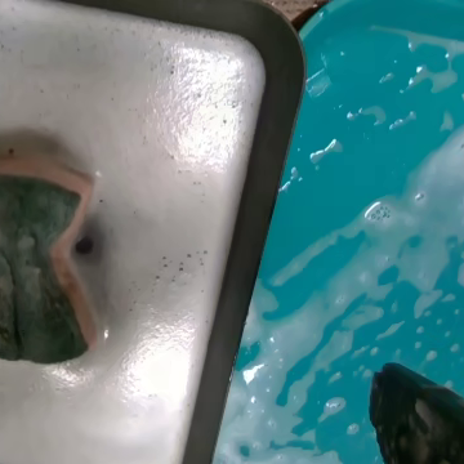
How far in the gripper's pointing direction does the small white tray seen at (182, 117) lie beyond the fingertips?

4.7 inches forward.

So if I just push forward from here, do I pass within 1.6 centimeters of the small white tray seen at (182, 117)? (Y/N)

N

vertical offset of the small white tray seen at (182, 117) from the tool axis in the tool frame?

1.4 inches up.

